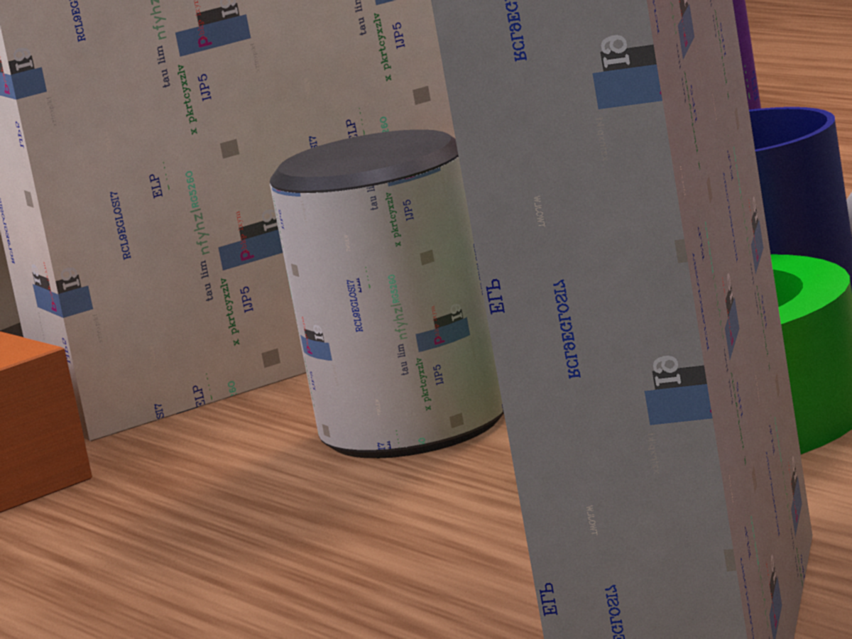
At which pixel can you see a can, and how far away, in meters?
(387, 293), 1.102 meters

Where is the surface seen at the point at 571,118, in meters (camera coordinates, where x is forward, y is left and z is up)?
(0.756, -0.037, 0.051)

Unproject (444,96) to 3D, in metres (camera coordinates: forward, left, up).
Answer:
(1.265, -0.008, 0.094)

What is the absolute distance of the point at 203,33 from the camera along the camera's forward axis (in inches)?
47.60

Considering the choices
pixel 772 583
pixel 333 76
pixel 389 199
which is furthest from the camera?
pixel 333 76

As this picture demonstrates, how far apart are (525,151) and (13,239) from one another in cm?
50.7

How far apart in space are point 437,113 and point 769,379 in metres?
0.39

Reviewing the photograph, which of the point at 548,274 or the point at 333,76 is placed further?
the point at 333,76

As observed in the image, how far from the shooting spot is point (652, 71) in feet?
2.46

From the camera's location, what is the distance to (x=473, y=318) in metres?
1.12

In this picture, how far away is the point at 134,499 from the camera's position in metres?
1.13

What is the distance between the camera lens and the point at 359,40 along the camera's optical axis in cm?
124.2

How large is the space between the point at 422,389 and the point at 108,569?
5.43 inches

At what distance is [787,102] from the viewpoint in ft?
5.24

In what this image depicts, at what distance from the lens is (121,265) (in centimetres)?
120.8

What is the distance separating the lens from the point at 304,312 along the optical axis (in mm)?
1122

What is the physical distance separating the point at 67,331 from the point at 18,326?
0.17 meters

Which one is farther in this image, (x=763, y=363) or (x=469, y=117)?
(x=763, y=363)
